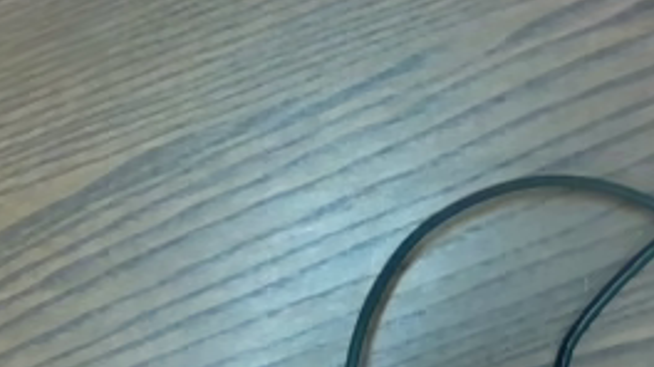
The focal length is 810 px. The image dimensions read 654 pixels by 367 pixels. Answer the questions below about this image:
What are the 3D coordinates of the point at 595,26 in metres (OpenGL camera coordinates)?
(0.096, 0.055, -0.305)

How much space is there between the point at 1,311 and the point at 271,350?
0.355 feet

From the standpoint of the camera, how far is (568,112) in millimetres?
300

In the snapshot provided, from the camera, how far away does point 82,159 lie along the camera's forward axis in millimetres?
312

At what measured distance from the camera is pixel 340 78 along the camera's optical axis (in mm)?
310

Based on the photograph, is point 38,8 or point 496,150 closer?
point 496,150

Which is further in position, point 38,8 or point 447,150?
point 38,8

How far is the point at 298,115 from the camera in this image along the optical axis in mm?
308

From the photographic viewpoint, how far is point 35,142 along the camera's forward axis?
315 millimetres

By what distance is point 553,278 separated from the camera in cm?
28.8

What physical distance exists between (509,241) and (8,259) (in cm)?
19.0

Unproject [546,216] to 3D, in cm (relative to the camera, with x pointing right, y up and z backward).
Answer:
(7.7, -1.3, -29.3)

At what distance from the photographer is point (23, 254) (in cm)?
30.6

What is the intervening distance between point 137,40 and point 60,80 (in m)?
0.04

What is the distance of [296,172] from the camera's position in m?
0.30

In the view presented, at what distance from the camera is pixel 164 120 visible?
312 mm

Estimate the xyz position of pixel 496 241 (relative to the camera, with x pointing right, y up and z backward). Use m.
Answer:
(0.060, -0.021, -0.292)

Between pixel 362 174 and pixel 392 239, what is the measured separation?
2.6cm

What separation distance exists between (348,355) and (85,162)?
0.13 metres

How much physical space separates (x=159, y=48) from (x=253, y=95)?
0.04 metres
